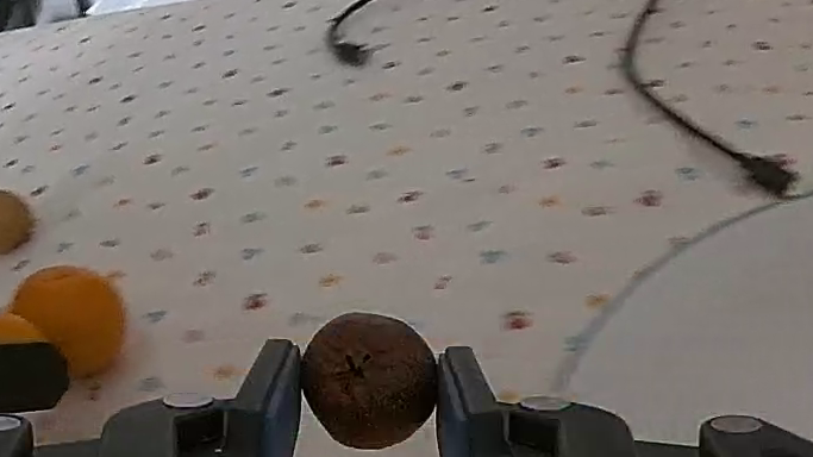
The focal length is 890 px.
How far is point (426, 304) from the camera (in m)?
0.27
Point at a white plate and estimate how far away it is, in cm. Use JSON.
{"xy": [767, 270], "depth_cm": 21.4}
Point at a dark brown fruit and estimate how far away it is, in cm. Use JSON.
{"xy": [368, 380], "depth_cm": 12.5}
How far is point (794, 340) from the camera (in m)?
0.21
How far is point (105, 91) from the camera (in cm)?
46.7
